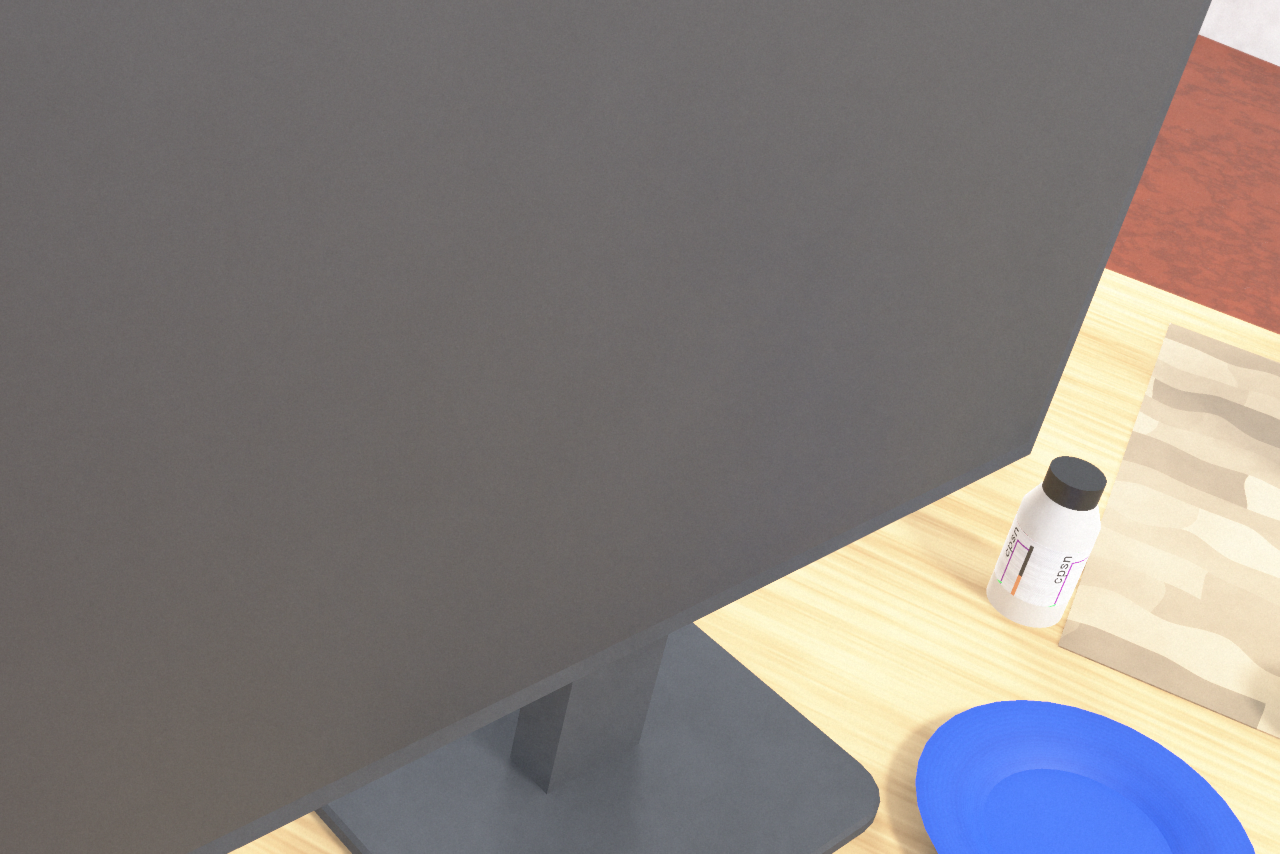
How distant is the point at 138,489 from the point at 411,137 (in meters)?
0.117

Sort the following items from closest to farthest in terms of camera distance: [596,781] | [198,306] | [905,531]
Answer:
[198,306] → [596,781] → [905,531]

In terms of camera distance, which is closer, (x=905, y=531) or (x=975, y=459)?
(x=975, y=459)

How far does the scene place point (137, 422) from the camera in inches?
16.59

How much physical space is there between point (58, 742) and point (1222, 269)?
9.146ft

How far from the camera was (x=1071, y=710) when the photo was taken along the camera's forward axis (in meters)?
0.812

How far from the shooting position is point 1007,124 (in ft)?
2.141

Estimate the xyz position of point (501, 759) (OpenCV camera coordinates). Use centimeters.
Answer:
(-6.0, 14.4, 71.8)

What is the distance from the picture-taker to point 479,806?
694mm

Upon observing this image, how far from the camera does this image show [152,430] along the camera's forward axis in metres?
0.426

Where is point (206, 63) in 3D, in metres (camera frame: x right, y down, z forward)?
(-0.099, -0.083, 0.378)

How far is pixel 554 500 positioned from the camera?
1.878 feet

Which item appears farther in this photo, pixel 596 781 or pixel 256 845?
pixel 596 781

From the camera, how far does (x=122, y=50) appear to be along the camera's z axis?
36.1 centimetres

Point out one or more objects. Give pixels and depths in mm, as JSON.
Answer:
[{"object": "bottle", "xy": [1048, 544], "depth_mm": 856}]

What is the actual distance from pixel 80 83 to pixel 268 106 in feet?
0.164

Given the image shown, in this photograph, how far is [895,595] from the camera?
885 millimetres

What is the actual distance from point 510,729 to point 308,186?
0.372 meters
